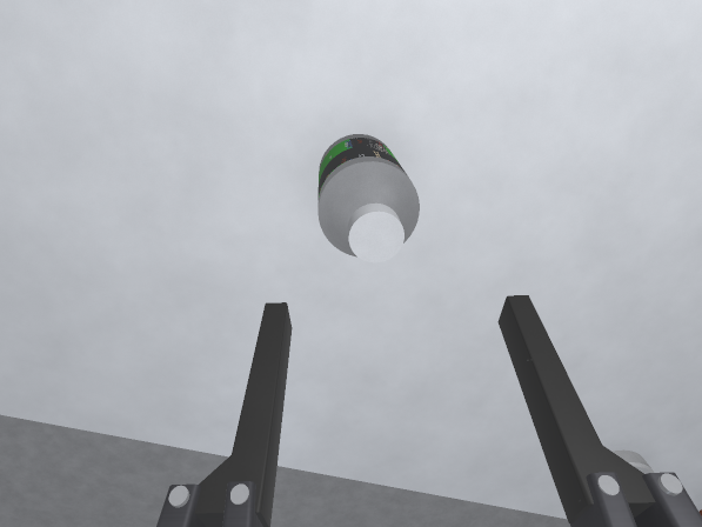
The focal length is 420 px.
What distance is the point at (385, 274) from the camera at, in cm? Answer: Roughly 38.3 centimeters.
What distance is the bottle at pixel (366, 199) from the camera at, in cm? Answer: Roughly 23.2 centimeters.
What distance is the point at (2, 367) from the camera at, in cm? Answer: Roughly 40.3 centimeters.
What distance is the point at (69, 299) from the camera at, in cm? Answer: Roughly 37.4 centimeters.
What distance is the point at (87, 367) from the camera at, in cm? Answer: Roughly 40.9 centimeters.
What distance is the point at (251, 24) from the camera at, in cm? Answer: Roughly 28.5 centimeters.
